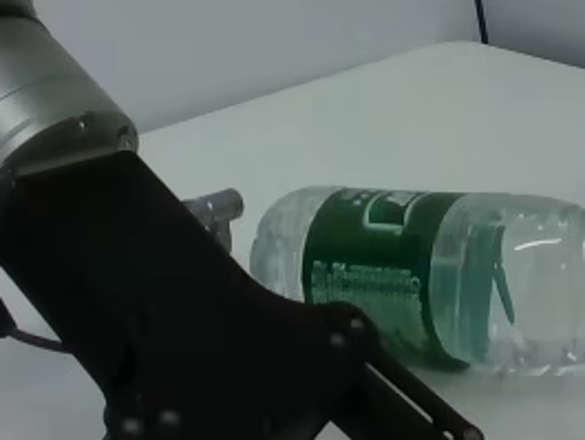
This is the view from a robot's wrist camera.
**Question:** How far into the scene is pixel 568,279, counting from the camera?
**Answer:** ~44.2 centimeters

**Question:** How far into the scene is pixel 575,414, counting from the camera?
**Answer:** ~44.0 centimeters

**Question:** How far into the scene is pixel 272,197, counting from the camera?
**Answer:** ~69.5 centimeters

**Question:** How far into the scene is pixel 464,352, counting from the camera?
**Answer:** ~46.1 centimeters

**Question:** How far into the scene is pixel 179,281, counting from the camera?
**Answer:** ~32.7 centimeters

